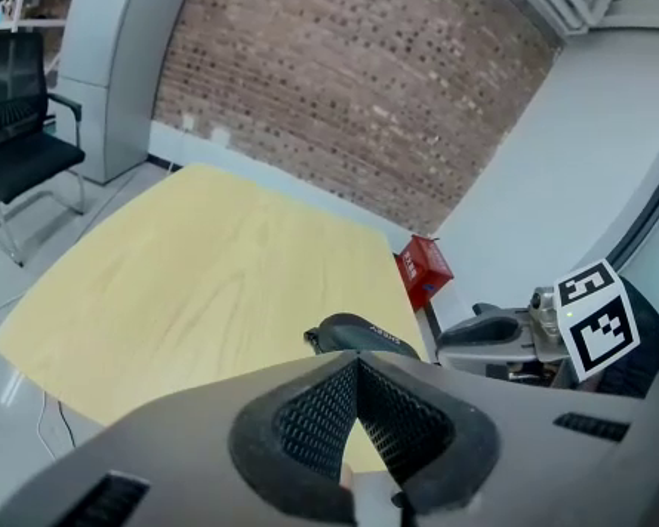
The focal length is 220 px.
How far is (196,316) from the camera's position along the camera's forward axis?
0.857 ft

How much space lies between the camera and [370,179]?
5.323 ft

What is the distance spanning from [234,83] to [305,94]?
502 mm

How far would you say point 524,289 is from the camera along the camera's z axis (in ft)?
3.16

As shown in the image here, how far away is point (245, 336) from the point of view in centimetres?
27.2

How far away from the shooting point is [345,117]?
1331 millimetres

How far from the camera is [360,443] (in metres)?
0.24

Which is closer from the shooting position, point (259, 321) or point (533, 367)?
point (533, 367)

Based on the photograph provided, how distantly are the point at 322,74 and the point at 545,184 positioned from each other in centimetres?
157.8

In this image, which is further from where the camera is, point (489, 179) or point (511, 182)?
point (489, 179)

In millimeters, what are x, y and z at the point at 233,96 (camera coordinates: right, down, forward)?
(-693, -1124, 1252)

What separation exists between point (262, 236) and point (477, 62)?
1.81 meters

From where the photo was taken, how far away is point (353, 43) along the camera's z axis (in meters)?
1.01

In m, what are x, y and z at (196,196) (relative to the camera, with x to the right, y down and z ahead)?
(-0.281, -0.135, 0.424)

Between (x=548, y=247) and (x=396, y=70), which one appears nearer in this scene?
(x=548, y=247)

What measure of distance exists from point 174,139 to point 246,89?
0.72 m

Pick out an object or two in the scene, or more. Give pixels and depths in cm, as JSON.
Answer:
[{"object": "case", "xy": [359, 333], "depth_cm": 28.2}]

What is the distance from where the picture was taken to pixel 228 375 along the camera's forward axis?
0.23m
